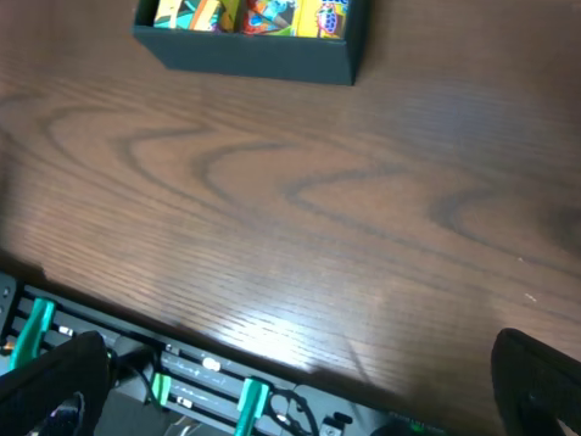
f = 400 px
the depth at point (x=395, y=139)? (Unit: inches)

around 14.5 in

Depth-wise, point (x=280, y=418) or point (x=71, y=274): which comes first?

point (x=280, y=418)

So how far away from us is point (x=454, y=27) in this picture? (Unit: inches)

around 14.6 in

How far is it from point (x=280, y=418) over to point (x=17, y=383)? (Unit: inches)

around 11.8 in

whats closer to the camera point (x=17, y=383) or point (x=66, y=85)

point (x=17, y=383)

